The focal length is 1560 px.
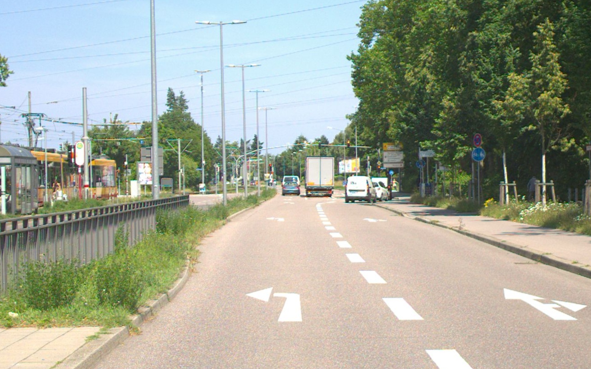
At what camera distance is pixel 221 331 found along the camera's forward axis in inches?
602

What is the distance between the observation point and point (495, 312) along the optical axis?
57.5ft

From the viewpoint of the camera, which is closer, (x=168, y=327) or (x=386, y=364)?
(x=386, y=364)

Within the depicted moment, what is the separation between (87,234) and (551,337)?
9.18m

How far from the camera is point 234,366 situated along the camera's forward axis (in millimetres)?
12402

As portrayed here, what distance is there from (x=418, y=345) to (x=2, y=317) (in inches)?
160

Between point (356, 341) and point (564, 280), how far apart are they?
9.69 metres

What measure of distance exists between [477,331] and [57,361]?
4.94 meters

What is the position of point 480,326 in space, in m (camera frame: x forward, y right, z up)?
(15.85, 1.89, -1.44)

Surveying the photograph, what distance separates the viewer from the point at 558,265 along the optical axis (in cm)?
2744

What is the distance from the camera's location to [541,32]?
59.5 metres

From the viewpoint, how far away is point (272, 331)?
15296 millimetres

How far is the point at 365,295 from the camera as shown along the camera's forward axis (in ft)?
65.7

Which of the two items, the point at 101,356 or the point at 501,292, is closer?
the point at 101,356

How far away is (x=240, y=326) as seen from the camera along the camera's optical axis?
15806 millimetres

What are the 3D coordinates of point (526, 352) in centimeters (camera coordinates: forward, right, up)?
(1335, 198, -143)

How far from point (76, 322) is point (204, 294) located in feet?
18.4

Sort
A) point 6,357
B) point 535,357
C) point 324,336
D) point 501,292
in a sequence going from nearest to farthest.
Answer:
1. point 6,357
2. point 535,357
3. point 324,336
4. point 501,292

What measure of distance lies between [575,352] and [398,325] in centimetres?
280

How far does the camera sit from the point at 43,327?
47.7ft

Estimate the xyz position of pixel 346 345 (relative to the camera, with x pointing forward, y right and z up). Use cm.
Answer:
(1397, 45, -143)

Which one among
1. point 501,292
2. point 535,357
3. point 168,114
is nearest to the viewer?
point 535,357

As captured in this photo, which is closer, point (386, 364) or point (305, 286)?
point (386, 364)
